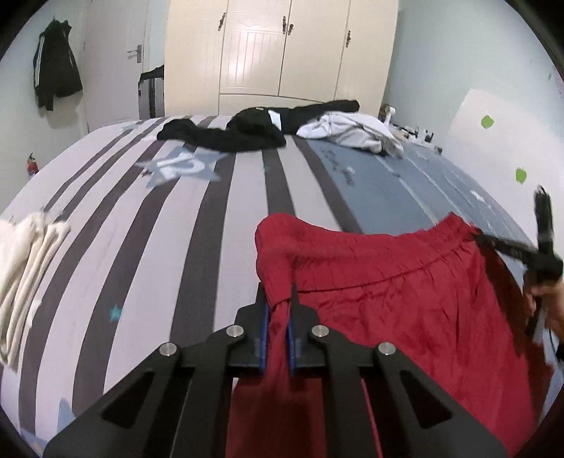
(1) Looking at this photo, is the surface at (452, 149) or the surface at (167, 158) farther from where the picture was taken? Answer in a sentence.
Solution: The surface at (452, 149) lies farther out.
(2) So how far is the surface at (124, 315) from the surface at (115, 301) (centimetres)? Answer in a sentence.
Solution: I'd say 2 cm.
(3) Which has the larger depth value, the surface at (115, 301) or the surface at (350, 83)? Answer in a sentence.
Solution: The surface at (350, 83) sits farther back.
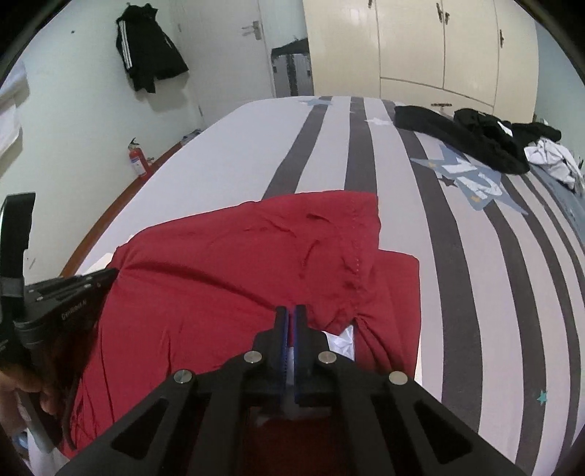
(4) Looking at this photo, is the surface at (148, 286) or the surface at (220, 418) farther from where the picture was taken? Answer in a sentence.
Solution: The surface at (148, 286) lies farther out.
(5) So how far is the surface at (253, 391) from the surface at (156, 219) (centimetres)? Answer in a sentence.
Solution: I'd say 30 cm.
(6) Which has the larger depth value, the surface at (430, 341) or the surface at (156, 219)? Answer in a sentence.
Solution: The surface at (156, 219) sits farther back.
